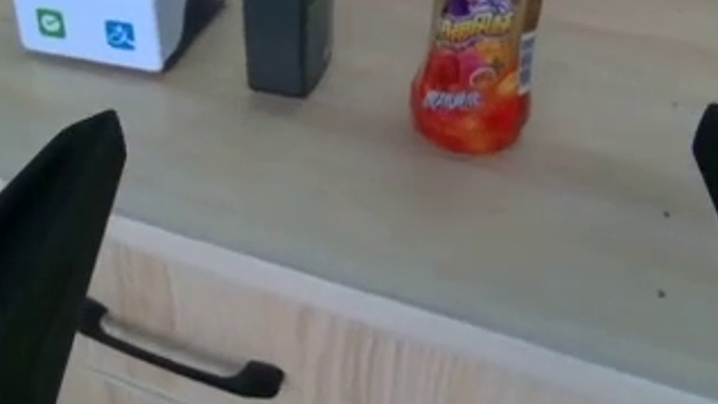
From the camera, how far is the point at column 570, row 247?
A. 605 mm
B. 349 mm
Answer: B
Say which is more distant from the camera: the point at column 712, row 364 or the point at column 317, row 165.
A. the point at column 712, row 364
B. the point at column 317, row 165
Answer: B
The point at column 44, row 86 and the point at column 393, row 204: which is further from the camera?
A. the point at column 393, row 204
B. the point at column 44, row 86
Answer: B
